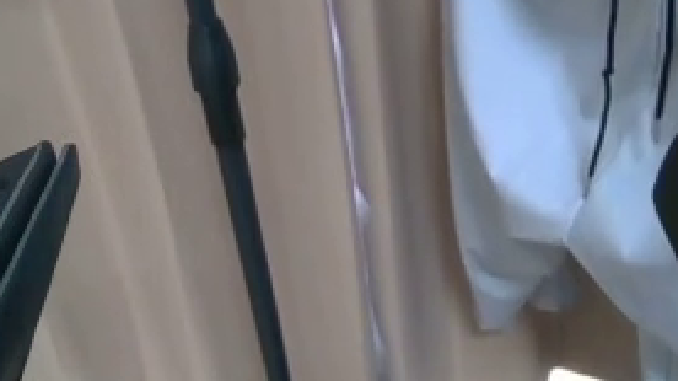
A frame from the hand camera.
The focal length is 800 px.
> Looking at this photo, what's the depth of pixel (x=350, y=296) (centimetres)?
~97.1 cm
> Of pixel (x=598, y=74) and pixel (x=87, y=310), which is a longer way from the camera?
pixel (x=87, y=310)
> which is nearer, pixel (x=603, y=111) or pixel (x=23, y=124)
pixel (x=603, y=111)
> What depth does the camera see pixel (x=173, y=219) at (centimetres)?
~85.9 cm
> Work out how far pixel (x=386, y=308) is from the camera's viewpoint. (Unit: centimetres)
~97.4 cm
